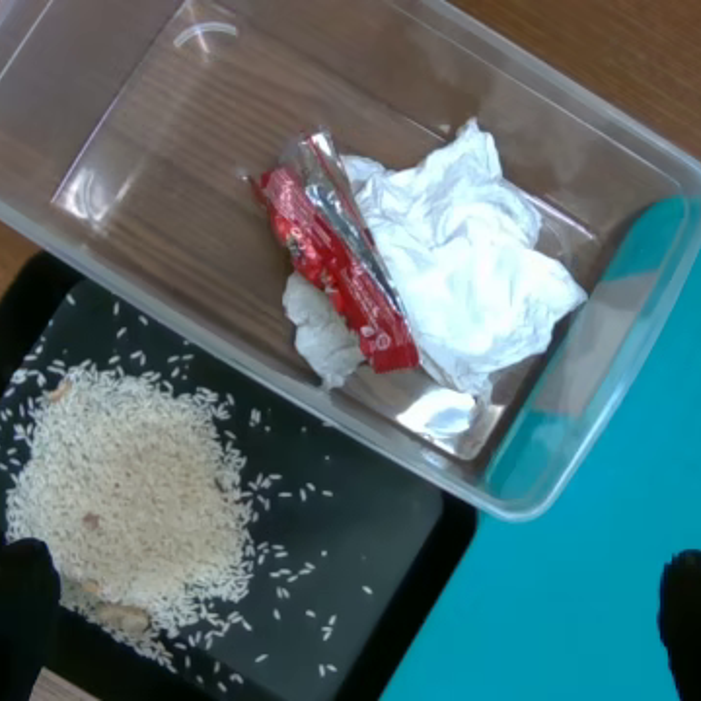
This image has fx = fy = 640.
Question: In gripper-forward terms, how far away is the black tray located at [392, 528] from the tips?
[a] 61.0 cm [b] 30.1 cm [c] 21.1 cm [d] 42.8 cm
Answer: c

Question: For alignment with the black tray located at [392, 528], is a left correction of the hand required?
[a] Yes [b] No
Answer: b

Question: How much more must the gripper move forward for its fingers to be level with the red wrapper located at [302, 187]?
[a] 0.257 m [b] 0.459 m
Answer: a

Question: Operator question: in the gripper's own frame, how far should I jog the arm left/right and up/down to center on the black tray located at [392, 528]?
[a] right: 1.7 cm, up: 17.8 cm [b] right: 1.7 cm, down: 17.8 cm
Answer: b

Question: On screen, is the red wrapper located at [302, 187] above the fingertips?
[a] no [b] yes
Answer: b

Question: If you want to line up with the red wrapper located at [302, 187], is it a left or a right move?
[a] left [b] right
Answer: a

